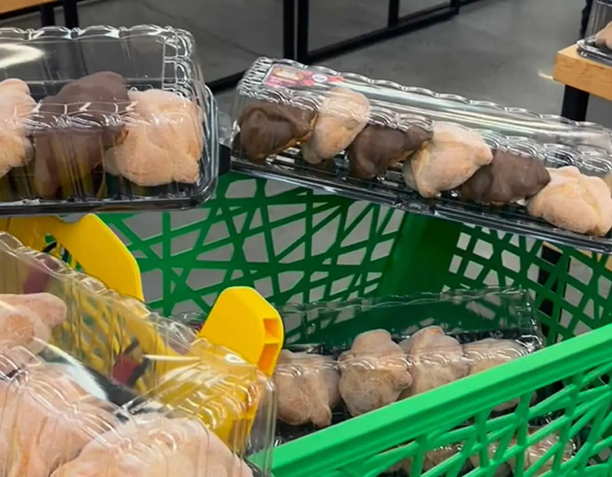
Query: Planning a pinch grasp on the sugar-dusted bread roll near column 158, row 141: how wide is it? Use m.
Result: 0.083 m.
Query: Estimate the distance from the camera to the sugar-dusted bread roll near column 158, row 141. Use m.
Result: 1.077 m.
